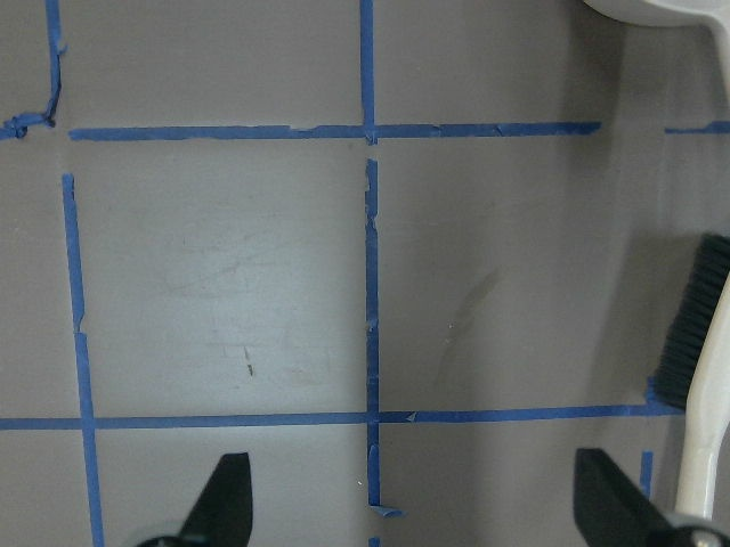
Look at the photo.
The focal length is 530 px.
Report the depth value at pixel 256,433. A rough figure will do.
Approximately 45 centimetres.
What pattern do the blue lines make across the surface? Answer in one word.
Grid
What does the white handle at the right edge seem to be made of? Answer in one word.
Plastic
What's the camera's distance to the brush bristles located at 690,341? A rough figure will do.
45 centimetres.
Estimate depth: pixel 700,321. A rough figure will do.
Around 44 centimetres.
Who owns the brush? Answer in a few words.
The photo can't tell.
